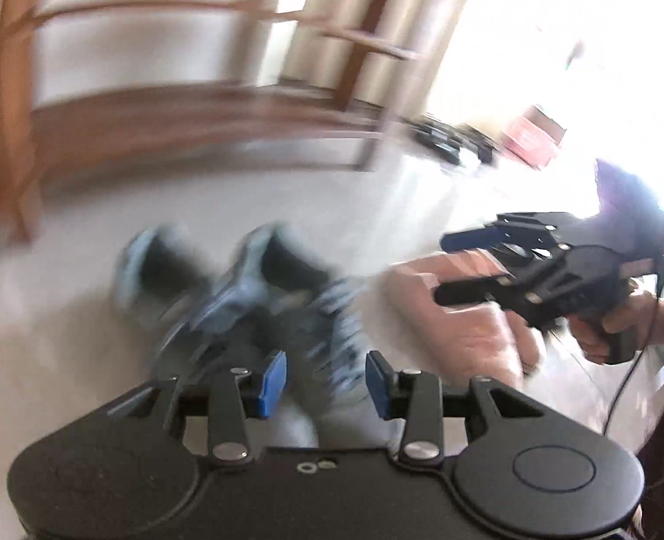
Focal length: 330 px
does the spot at pixel (192,36) sit closer to the lens than the spot at pixel (114,192) does
Write 1 for yes and 0 for no. 0
From the camera, how far is the spot at pixel (494,502)? Answer in a sentence. The camera sees the spot at pixel (494,502) at a depth of 1.6 inches.
which of the spot at pixel (418,188) and the spot at pixel (158,456) does the camera see from farther away
Answer in a sentence. Of the spot at pixel (418,188) and the spot at pixel (158,456), the more distant from the viewpoint is the spot at pixel (418,188).
In this picture, how far from the camera is the spot at pixel (396,126)? Answer in a sentence. In this image, the depth of the spot at pixel (396,126) is roughly 43.7 inches.
Work out how far the spot at pixel (192,36) is from the spot at pixel (418,188). Answer in a sentence. distance from the spot at pixel (192,36) to the spot at pixel (418,188) is roughly 24.2 inches
Determine whether the spot at pixel (100,272) is positioned at a distance of less than 25 inches from the camera. Write 1 for yes and 0 for no. 1
